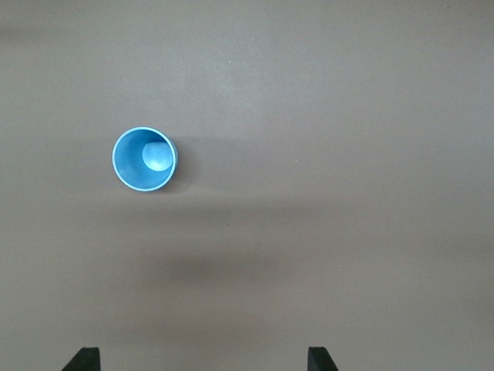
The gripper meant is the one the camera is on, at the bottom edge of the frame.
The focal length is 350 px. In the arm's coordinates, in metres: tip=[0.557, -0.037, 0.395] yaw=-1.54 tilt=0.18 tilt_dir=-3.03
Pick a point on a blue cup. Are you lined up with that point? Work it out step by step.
Blue cup: at (145, 156)
Going straight down, the gripper lands at: (216, 193)
Gap right in the picture ≈ -0.107 m
Gap up in the picture ≈ 0.060 m
Picture right, in the arm's axes = (cos(yaw), sin(yaw)) = (cos(-1.54), sin(-1.54)) = (0.031, -1.000)
Picture up, in the arm's axes = (-sin(yaw), cos(yaw)) = (1.000, 0.031)
Move = gap right * picture right + gap up * picture up = -0.107 * (0.031, -1.000) + 0.060 * (1.000, 0.031) = (0.057, 0.109) m
New position = tip + move = (0.557, -0.037) + (0.057, 0.109) = (0.614, 0.072) m
Length of the move = sqrt(0.057^2 + 0.109^2) = 0.123 m
Lined up (within 0.02 m)? 0.123 >= 0.02, so no
